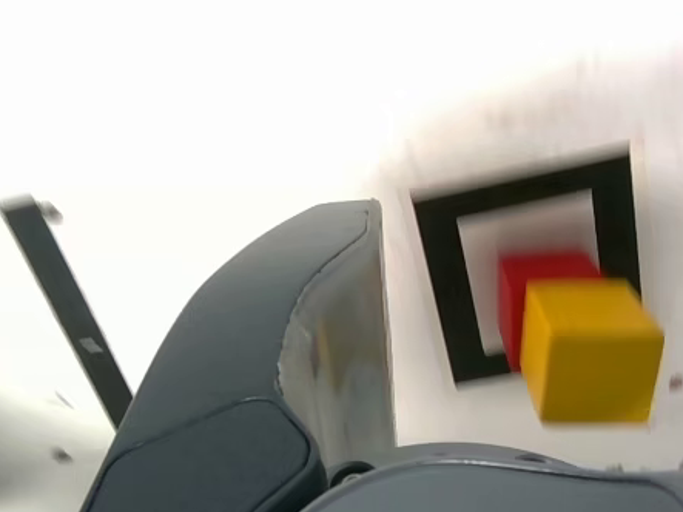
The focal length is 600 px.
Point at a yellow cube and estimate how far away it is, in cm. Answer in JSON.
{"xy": [592, 346], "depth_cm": 21.1}
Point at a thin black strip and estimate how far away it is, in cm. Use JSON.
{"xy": [25, 219], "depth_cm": 28.4}
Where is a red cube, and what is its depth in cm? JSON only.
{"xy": [521, 269], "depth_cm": 26.8}
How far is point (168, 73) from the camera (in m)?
0.255
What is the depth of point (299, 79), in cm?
25.4
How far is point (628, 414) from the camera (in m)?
0.222
